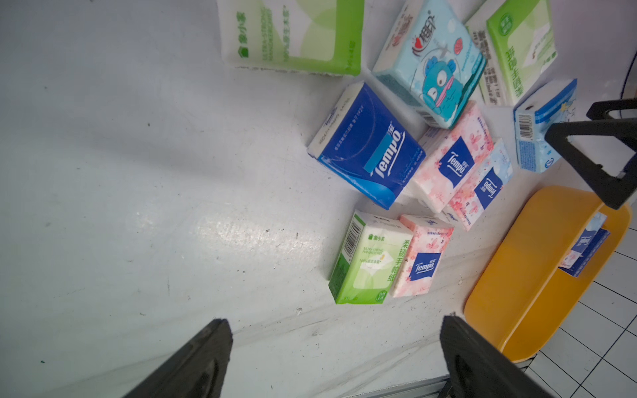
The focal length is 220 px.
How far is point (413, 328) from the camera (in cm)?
31.0
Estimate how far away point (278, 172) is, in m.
0.157
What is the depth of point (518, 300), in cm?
25.9
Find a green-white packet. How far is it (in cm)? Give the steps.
Location: (288, 35)
Endpoints: (221, 37), (361, 37)
Span in the image = 361 - 221 = 140 px
Physical span ~ 7.0 cm
Distance = focal length * physical span / span in the image = 220 * 7.0 / 140 = 11.0 cm
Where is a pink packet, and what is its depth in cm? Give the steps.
Location: (459, 148)
Endpoints: (425, 132), (471, 171)
Span in the image = sqrt((471 - 425)**2 + (171 - 132)**2) = 60 px
Physical span ~ 4.7 cm
Distance = focal length * physical span / span in the image = 220 * 4.7 / 60 = 17.2 cm
